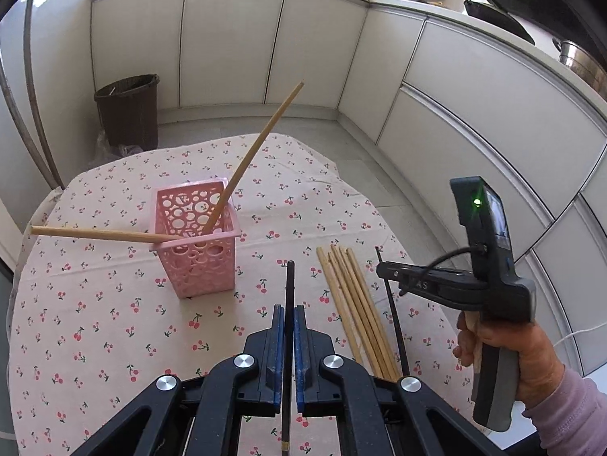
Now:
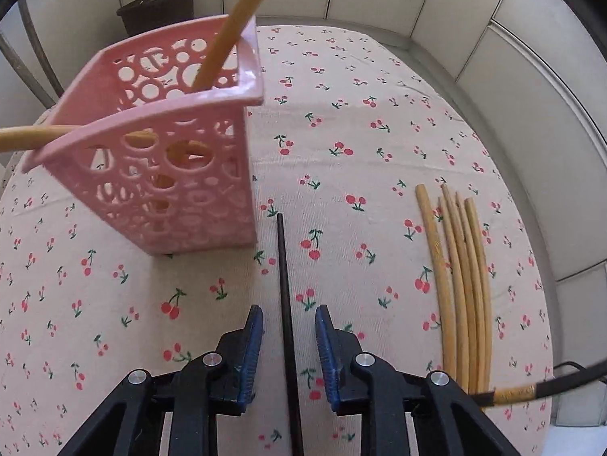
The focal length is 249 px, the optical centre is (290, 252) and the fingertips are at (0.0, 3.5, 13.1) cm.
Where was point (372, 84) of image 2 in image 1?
[291, 185]
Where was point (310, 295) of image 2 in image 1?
[264, 309]
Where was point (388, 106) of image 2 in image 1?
[301, 201]
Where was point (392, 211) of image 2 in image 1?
[303, 264]
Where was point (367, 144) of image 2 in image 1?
[287, 229]
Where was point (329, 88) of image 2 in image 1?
[264, 195]
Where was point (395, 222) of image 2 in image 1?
[305, 270]
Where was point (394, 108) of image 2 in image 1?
[305, 201]
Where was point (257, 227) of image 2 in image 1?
[235, 280]
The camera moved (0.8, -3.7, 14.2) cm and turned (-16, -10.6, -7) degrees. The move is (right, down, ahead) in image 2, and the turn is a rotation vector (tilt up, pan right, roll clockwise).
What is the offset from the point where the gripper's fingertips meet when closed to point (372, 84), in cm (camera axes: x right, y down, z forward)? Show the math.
Match in image 1: (291, 185)
Lens distortion: too large to triangulate
Depth: about 19.5 cm
Right of the camera: about 8.1 cm
Down from the camera: about -16.6 cm
From the fingertips = (right, down, depth) - fingertips = (8.1, -16.6, 19.5) - (0.0, 3.5, 13.1) = (8.1, -20.1, 6.4) cm
Between the fingers? no
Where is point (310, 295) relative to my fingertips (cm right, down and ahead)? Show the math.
Match in image 1: (264, 309)
Lens distortion: small
Without the rotation = (264, 309) rotated by (16, 10.6, 7) degrees = (308, 238)
Disparity in y = 238 - 295 = -57 px
Pixels from centre = 238 - 252 = -14 px
Depth = (focal length * move down - pixels from centre * move ahead) / disparity = (249 * (-3.7) - (-14) * 14.2) / (-57) = (-921.3 - (-198.8)) / (-57) = -722.5 / (-57) = 12.7 cm
Right of the camera = (x - centre x) * depth / focal length = (310 - 290) * 12.7 / 249 = 1.0 cm
Down from the camera = (y - centre y) * depth / focal length = (295 - 252) * 12.7 / 249 = 2.2 cm
From the fingertips = (right, down, depth) - fingertips = (1.0, 2.2, 12.7) - (0.0, 3.5, 13.1) = (1.0, -1.3, -0.4) cm
Between the fingers? maybe
